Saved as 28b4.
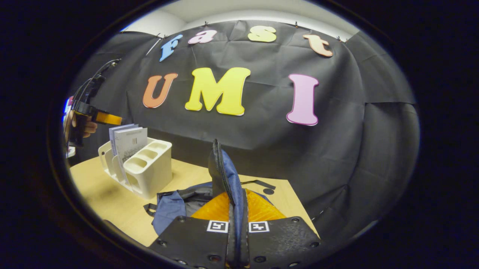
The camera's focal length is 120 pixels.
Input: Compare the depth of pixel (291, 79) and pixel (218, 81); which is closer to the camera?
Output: pixel (291, 79)
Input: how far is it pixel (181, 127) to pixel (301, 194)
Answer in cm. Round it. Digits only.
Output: 86
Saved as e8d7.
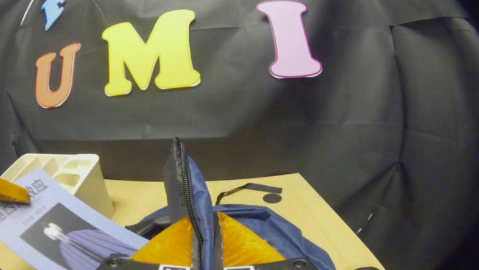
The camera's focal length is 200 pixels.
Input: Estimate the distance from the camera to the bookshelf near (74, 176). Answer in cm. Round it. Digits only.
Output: 35
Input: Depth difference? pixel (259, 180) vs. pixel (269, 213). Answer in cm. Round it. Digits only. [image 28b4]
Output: 56
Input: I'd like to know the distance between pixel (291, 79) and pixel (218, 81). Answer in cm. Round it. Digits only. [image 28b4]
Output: 38
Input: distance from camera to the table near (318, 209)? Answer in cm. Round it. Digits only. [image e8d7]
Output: 48
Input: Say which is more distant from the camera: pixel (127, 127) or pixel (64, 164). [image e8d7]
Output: pixel (127, 127)
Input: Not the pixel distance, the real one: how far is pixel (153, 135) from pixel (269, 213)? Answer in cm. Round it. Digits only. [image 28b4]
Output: 89
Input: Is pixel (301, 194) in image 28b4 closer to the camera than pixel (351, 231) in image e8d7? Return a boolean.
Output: false
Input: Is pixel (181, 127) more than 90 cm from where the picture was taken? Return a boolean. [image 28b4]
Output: false
